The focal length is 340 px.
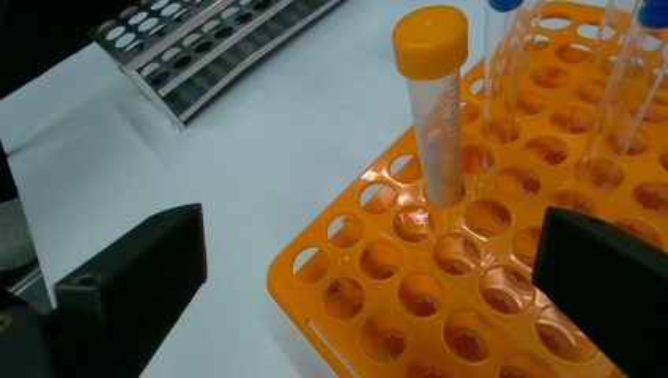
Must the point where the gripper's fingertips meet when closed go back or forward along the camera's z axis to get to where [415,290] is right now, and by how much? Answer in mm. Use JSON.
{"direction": "forward", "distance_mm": 30}

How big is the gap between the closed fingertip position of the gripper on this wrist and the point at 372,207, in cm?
5.6

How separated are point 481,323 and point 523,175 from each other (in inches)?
2.80

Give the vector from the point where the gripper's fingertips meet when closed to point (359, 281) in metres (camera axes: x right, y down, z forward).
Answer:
(0.003, 0.031, 0.033)

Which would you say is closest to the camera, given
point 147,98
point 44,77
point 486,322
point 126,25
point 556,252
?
point 556,252

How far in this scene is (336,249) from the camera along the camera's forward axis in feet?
0.51

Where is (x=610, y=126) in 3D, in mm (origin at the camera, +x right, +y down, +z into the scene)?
(106, -24, 130)

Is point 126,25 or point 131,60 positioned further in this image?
point 126,25

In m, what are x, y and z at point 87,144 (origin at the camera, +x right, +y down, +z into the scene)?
(-0.251, -0.047, 0.347)

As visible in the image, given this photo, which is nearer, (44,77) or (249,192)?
(249,192)

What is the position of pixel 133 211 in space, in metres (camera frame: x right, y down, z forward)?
(-0.162, 0.018, 0.276)

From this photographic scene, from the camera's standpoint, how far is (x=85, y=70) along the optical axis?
1.441ft

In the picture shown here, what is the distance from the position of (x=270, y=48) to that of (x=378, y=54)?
0.11 metres

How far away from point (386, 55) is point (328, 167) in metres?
0.12

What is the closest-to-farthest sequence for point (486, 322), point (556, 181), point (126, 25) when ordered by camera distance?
point (486, 322) → point (556, 181) → point (126, 25)

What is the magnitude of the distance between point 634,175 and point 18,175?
19.41 inches

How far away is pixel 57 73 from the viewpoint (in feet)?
1.50

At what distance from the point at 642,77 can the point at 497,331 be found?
0.328ft

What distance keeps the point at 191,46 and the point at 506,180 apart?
28.6 centimetres

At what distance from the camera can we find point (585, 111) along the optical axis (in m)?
0.16

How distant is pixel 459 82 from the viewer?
105 mm

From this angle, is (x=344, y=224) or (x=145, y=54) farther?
(x=145, y=54)

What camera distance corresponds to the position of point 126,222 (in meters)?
0.27

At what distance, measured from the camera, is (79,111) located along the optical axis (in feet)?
1.27

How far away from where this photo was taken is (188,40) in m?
0.31

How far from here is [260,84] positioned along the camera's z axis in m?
0.33

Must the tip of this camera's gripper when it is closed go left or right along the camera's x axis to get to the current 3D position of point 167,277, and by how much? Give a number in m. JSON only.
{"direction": "left", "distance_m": 0.045}
